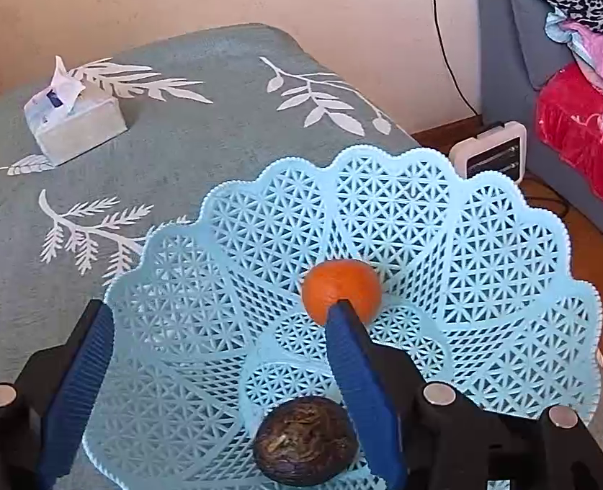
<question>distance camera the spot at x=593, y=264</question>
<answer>About 1.093 meters</answer>
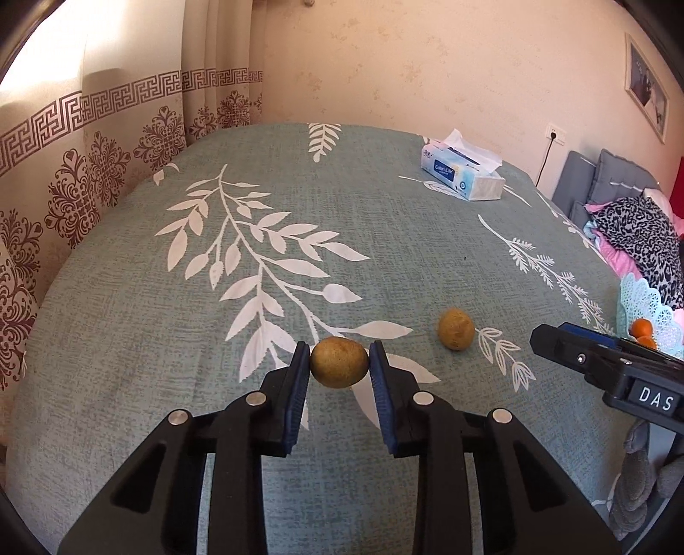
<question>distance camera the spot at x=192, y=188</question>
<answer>About 0.280 meters</answer>
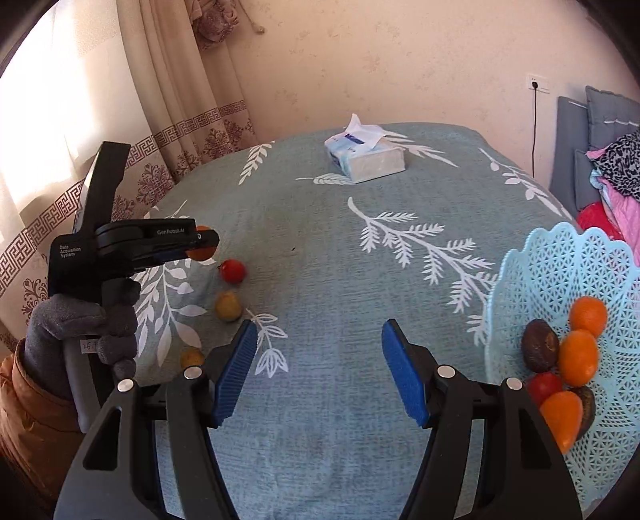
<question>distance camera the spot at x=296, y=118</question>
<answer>About 1.017 meters</answer>
